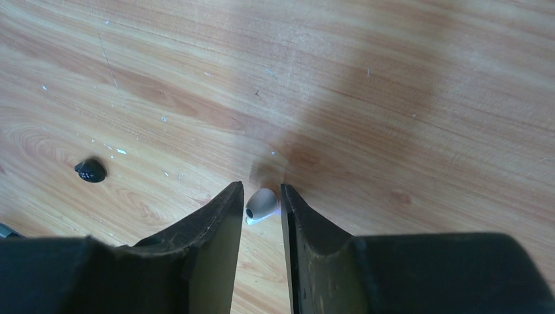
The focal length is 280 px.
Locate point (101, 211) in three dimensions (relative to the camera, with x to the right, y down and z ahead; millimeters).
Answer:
(-152, 49, 243)

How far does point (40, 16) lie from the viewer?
0.16m

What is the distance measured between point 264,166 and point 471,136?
93 mm

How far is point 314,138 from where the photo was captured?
0.13 metres

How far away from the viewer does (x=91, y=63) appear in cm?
16.5

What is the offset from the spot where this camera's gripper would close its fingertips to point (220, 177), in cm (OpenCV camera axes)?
(-2.6, -0.5, 1.7)

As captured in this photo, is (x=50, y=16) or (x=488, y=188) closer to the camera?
(x=488, y=188)

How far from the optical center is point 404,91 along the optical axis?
0.349ft

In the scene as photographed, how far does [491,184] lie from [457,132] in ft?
0.09

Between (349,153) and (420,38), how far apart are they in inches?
2.07

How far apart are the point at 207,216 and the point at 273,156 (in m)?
0.06

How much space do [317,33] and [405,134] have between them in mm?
53

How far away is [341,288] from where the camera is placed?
3.1 cm

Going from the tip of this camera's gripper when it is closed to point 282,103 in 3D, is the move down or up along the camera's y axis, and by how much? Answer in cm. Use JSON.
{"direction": "up", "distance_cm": 4.2}

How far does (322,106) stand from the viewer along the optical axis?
12.2 centimetres

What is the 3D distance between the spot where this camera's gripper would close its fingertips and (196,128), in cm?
5.0

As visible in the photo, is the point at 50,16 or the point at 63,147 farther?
the point at 63,147

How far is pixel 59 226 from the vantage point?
0.961 feet

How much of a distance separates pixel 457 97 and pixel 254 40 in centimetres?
8.3

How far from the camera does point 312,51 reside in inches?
4.44

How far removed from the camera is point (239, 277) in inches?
8.12

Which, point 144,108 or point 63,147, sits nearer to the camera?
point 144,108

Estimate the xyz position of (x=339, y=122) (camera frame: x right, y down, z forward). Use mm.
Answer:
(28, -14, 122)

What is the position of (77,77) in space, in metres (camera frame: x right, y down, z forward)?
(-0.124, -0.049, 0.175)

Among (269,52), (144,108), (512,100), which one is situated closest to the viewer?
(512,100)

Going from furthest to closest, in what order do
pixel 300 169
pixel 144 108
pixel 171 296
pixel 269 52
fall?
pixel 144 108, pixel 300 169, pixel 269 52, pixel 171 296

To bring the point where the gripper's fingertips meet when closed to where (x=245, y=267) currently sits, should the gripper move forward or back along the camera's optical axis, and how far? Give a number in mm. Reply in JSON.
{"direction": "forward", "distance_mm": 49}
